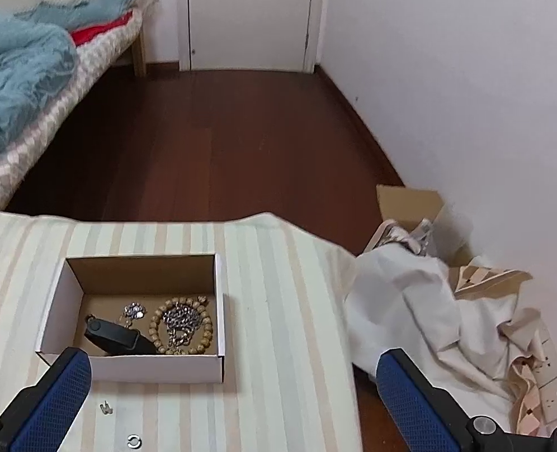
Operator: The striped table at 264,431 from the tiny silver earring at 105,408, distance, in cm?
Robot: 16.4 cm
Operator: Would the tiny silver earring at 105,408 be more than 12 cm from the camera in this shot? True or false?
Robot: True
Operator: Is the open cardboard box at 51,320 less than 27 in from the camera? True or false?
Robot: True
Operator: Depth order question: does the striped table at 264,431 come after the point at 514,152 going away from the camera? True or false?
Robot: False
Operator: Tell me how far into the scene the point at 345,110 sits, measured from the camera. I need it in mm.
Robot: 1853 mm
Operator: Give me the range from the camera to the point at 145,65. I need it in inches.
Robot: 81.9 in
